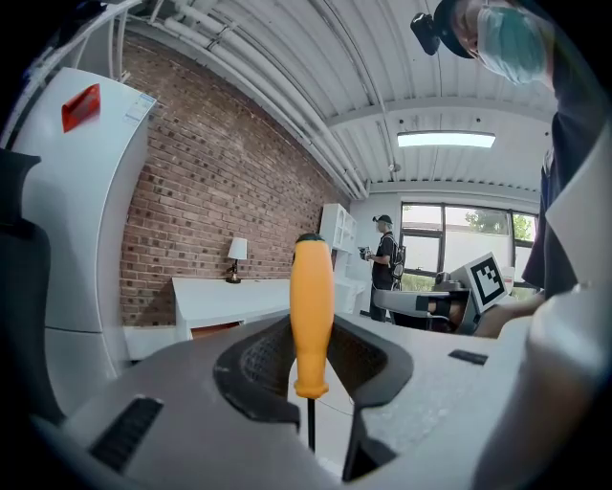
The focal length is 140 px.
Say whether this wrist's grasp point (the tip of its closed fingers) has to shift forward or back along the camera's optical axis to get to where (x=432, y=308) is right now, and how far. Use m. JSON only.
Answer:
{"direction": "forward", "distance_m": 0.028}

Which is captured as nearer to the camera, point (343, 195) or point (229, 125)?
point (229, 125)

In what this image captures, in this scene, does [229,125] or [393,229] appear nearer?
[229,125]

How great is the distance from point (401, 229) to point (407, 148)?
5.628ft

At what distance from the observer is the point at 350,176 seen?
8.549 feet

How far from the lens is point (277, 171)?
61.35 inches

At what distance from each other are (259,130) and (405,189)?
302.6 cm

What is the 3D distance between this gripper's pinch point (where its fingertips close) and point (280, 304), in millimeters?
877

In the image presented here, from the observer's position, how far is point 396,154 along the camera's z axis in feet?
6.779

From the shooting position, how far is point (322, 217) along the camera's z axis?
7.460 ft

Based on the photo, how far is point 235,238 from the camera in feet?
3.731

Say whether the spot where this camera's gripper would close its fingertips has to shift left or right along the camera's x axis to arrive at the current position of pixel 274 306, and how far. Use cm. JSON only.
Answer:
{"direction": "left", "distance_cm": 22.0}

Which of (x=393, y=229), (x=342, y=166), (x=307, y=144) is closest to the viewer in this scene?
(x=307, y=144)

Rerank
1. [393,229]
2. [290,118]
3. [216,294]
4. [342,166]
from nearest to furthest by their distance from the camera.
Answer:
[216,294] → [290,118] → [342,166] → [393,229]

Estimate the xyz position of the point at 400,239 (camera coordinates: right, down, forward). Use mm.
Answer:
(2040, -61, 2908)

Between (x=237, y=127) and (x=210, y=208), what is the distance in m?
0.829

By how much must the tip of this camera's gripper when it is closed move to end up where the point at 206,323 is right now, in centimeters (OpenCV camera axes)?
(-47.9, 32.1, 41.7)

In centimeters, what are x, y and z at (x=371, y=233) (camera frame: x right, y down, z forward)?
(142.4, -21.5, 311.8)

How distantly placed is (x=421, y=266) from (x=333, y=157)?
9.381ft

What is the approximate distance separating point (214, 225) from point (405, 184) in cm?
355.2

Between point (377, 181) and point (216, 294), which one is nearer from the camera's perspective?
point (216, 294)

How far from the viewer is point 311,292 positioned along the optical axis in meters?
0.078

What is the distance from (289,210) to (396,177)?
2567 millimetres

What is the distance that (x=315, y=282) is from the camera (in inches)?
3.12

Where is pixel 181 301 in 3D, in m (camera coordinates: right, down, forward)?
(-0.645, 0.301, 0.557)

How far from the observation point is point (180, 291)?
0.661 meters

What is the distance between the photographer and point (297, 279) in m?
0.081
